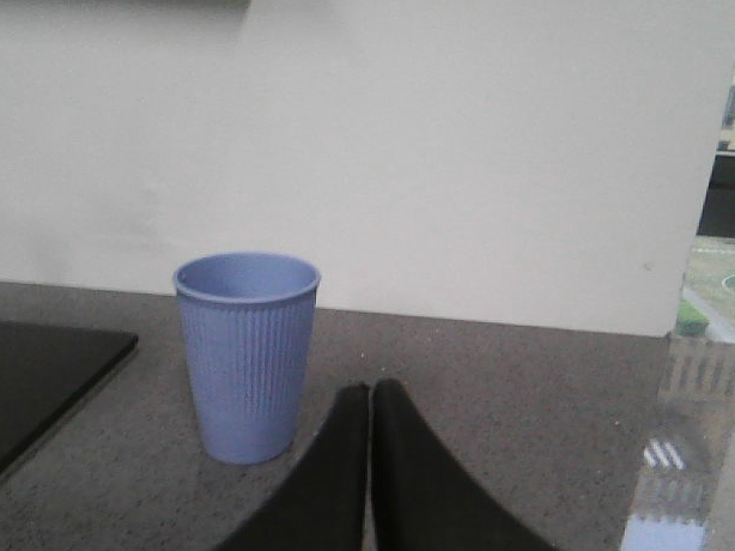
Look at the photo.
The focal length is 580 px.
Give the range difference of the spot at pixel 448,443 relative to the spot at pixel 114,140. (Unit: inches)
My estimate is -6.7 inches.
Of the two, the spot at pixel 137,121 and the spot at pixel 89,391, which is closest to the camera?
That would be the spot at pixel 89,391.
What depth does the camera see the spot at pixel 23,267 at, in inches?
It's 23.5 inches away.
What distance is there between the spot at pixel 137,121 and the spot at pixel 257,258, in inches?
The distance is about 10.1 inches.
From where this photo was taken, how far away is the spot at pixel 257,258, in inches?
About 14.8 inches from the camera.
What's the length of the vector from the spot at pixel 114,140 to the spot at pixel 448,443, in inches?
Somewhere around 16.1 inches.
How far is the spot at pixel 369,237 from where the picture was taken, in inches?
Looks like 22.1 inches.
